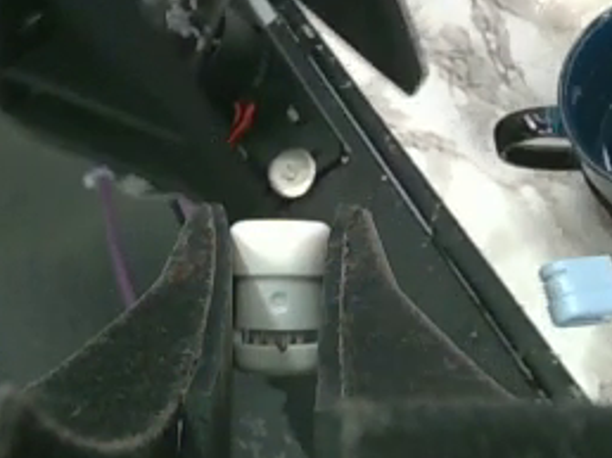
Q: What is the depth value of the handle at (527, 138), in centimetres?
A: That's 40.8 centimetres.
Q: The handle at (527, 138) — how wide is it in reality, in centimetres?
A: Just about 3.1 centimetres.
